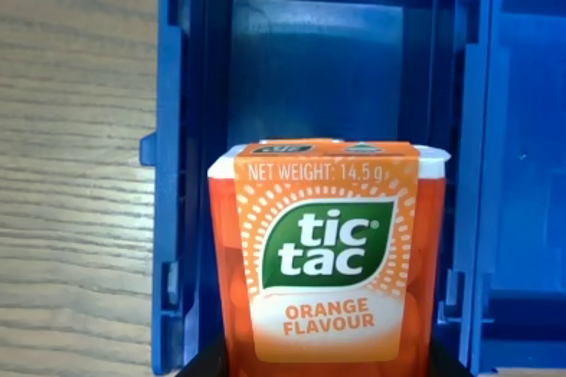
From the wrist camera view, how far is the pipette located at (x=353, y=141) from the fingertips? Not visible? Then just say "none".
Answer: none
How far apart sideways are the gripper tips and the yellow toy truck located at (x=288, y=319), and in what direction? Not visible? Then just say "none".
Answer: none
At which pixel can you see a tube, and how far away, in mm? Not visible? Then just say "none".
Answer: none
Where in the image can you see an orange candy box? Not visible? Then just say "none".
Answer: (x=329, y=289)
